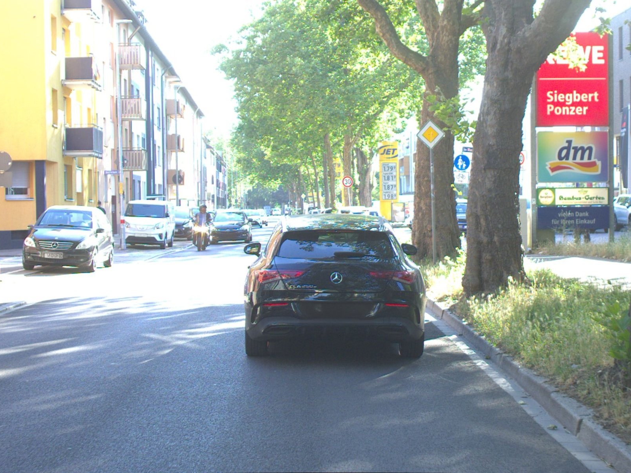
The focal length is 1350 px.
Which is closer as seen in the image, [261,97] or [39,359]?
[39,359]

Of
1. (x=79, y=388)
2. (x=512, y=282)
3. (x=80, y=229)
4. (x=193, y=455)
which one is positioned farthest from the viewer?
(x=80, y=229)

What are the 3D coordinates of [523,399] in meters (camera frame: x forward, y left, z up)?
(10.84, -1.68, -1.31)

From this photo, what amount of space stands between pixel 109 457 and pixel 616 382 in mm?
3723

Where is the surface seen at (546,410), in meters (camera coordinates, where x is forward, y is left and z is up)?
(10.37, -1.77, -1.32)

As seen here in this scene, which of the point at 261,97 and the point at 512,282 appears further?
the point at 261,97

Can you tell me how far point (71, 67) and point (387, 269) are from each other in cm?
4307

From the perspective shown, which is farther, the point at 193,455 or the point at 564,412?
the point at 564,412

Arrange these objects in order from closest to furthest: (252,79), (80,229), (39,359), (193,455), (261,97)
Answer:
(193,455) < (39,359) < (80,229) < (252,79) < (261,97)

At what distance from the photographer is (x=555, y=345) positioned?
41.8 ft

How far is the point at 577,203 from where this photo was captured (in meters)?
37.1

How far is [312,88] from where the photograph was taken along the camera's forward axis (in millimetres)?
64693

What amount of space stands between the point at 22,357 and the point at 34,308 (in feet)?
25.0

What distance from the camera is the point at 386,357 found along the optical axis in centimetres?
1368

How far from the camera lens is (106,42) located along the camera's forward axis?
63.1 meters

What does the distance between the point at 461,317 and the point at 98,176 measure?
44484 millimetres

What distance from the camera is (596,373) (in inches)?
391

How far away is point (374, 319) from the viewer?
12.1 m

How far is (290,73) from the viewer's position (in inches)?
2611

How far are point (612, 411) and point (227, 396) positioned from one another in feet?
10.7

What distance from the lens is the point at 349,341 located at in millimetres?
12745

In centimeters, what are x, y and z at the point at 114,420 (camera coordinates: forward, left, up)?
(977, 145, -132)

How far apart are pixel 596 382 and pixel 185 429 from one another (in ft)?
9.91
